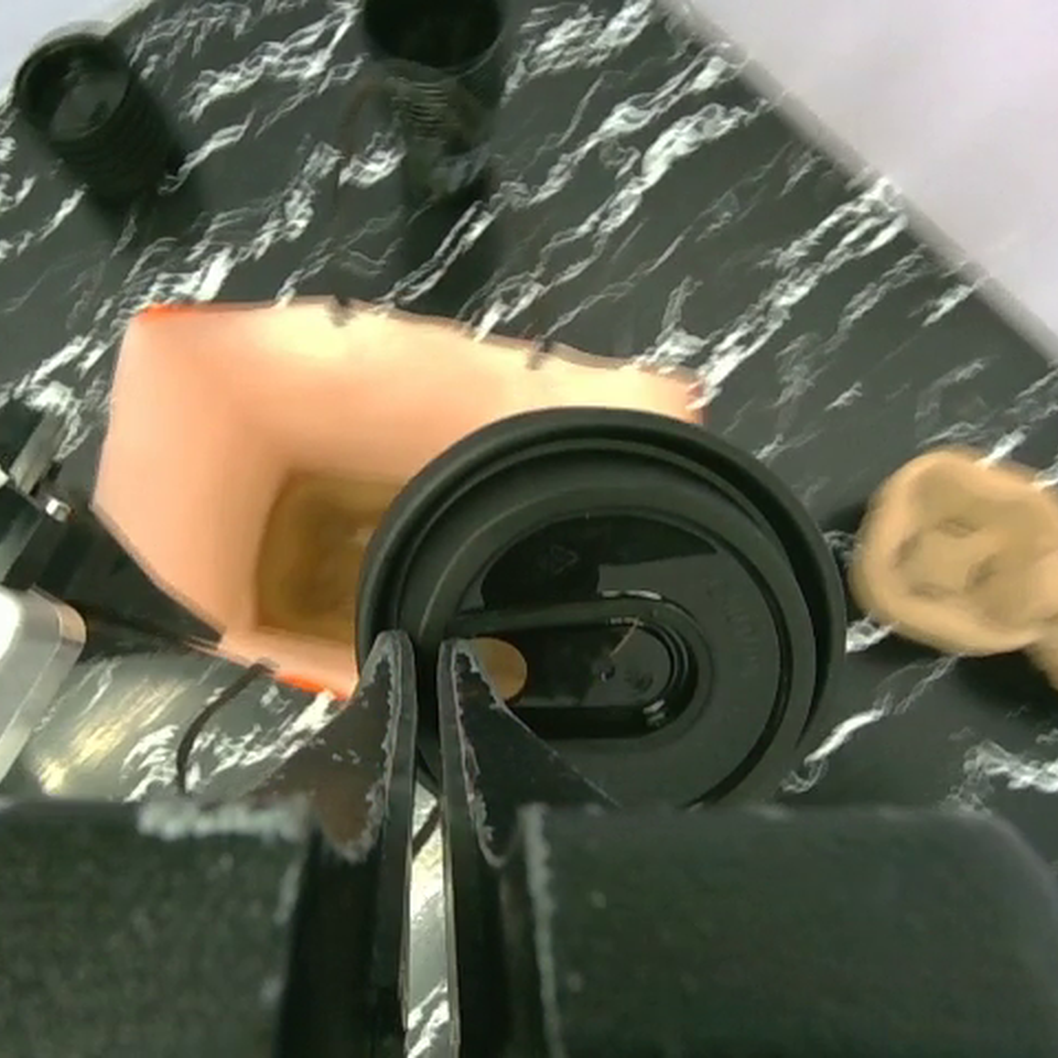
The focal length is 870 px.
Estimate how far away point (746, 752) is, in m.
0.158
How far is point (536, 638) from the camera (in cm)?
15.9
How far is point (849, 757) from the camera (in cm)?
52.7
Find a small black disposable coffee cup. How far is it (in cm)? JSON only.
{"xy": [437, 49], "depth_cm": 57.1}
